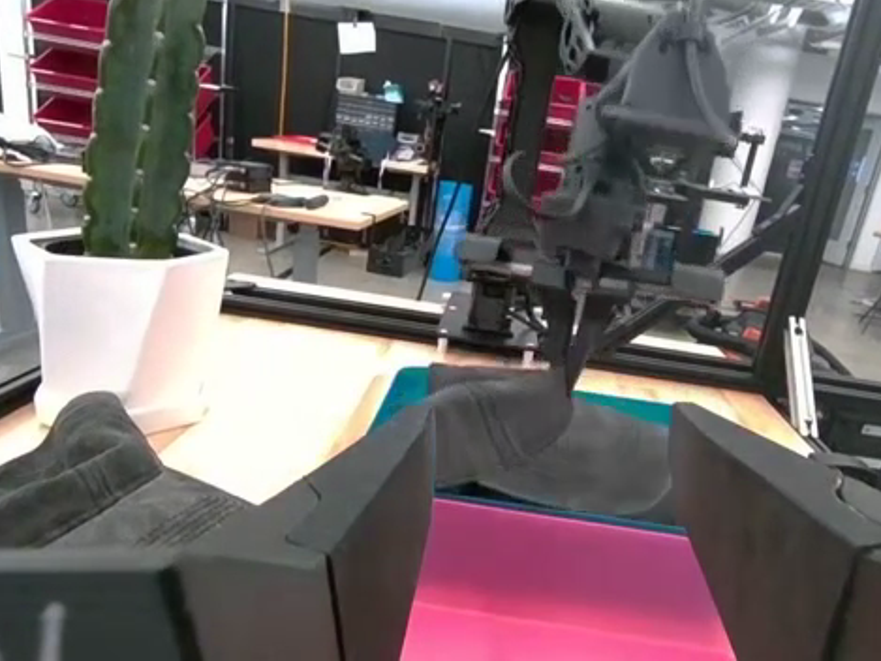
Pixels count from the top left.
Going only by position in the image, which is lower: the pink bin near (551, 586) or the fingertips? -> the pink bin near (551, 586)
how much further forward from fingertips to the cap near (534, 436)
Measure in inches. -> around 9.6 inches
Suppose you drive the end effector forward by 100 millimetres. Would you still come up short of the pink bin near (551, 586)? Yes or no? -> yes
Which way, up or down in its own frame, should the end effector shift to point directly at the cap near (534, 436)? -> down
